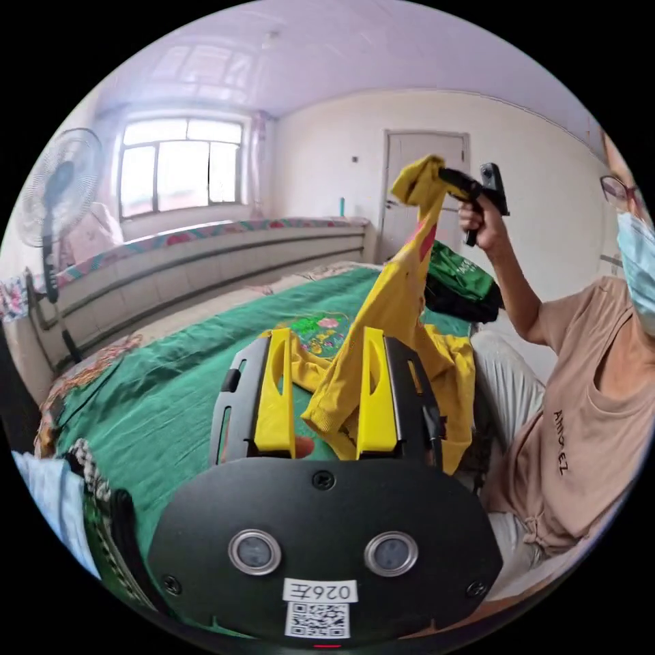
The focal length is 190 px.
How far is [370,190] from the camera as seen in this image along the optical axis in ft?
7.450

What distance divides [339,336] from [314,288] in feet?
1.202

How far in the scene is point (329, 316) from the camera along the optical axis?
0.662m

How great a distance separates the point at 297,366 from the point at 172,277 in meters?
1.107

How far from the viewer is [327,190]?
2604mm

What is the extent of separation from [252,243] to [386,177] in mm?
2134

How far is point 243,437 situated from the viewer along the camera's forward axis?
6.3 centimetres

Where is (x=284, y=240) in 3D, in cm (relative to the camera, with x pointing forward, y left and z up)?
(155.8, 39.8, 82.4)

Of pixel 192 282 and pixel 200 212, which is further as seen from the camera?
pixel 200 212

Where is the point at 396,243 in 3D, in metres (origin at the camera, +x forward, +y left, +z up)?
(2.443, -0.938, 1.266)

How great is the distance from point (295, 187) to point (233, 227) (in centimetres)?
253.7

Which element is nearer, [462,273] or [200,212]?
[462,273]

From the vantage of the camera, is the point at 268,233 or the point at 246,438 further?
the point at 268,233

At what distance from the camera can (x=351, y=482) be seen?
1.82 inches

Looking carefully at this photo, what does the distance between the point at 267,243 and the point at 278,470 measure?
5.413 feet

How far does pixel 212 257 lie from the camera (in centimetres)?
109.3

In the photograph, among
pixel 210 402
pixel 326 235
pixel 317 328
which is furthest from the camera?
pixel 326 235

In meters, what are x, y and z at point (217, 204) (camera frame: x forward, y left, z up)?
(2.618, 2.004, 2.305)

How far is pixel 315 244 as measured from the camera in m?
1.909

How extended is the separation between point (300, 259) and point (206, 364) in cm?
160.3

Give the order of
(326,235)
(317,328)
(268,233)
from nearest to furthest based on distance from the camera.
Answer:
1. (317,328)
2. (268,233)
3. (326,235)

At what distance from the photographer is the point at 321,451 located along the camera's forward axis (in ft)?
0.879

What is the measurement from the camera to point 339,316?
0.665m
